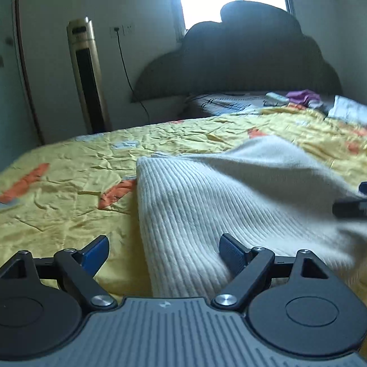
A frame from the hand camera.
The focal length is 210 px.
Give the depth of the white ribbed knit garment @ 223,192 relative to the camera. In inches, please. Approx. 7.8 in.
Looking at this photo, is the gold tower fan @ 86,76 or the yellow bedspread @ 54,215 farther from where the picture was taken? The gold tower fan.
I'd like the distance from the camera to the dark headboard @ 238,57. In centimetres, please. Approx. 134.9 cm.
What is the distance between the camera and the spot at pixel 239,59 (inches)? Approx. 53.5 in.
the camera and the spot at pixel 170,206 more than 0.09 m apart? Yes.
